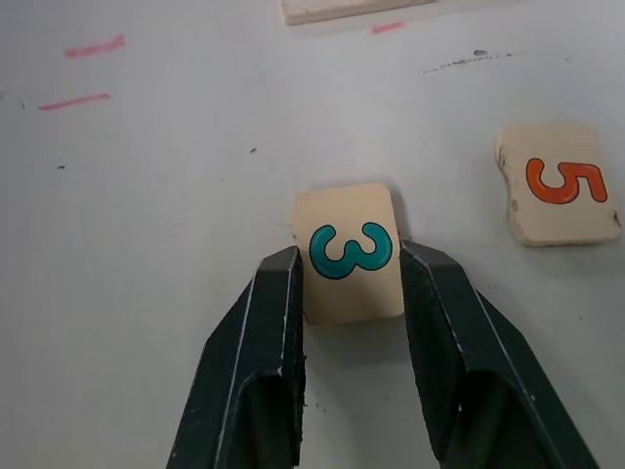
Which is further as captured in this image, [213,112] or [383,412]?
[213,112]

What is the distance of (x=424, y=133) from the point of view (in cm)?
11.6

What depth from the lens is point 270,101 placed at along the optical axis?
123 mm

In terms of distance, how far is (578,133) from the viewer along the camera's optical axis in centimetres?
11.1

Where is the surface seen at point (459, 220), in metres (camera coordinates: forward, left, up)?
(0.107, -0.041, 0.003)

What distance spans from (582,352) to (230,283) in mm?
91

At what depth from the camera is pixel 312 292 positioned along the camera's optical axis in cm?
9.7

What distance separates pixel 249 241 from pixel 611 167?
107 millimetres

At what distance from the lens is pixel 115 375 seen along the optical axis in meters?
0.097

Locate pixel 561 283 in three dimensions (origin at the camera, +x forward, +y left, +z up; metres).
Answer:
(0.099, -0.066, -0.014)

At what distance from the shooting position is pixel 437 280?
7.4 centimetres

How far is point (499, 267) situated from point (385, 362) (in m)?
0.040

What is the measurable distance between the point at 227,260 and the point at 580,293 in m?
0.094

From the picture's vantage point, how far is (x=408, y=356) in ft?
0.309

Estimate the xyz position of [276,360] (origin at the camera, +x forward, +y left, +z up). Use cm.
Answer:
(6.1, 0.6, -2.0)

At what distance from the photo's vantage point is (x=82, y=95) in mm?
128

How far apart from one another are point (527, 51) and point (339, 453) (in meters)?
0.134

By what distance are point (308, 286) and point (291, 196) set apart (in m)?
0.028

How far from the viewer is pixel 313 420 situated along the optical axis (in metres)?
0.090

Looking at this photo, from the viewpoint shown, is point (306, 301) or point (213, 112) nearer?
point (306, 301)

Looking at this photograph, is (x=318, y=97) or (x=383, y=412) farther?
(x=318, y=97)
